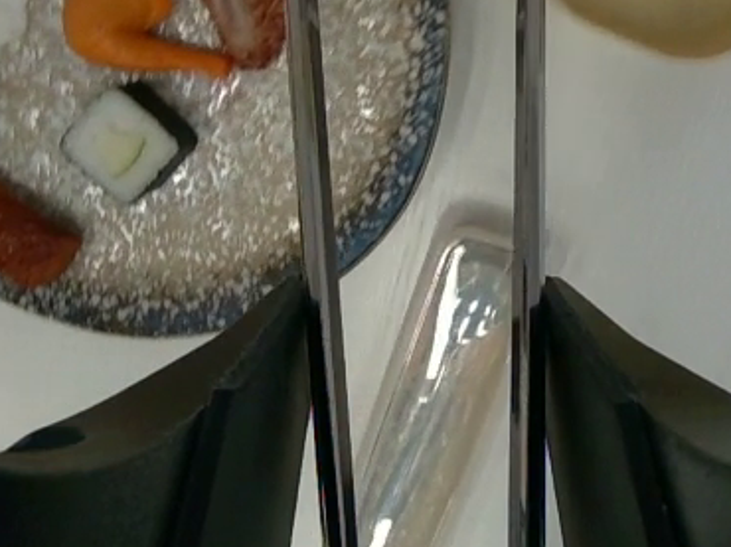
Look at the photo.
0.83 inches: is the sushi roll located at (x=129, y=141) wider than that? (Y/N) Y
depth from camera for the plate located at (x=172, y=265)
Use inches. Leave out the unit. 14.2
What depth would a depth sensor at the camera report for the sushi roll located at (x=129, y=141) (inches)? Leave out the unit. 12.7
